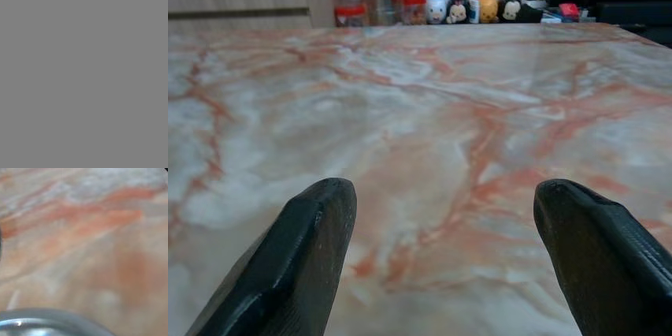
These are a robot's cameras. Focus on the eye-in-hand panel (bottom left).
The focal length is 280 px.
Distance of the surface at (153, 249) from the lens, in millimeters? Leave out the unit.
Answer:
250
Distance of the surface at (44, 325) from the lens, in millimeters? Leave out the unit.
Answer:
138
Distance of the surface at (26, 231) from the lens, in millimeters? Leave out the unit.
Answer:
328
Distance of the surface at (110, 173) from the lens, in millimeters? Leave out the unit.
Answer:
440
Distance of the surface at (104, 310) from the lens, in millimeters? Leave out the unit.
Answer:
198
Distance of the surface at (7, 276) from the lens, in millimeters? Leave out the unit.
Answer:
253
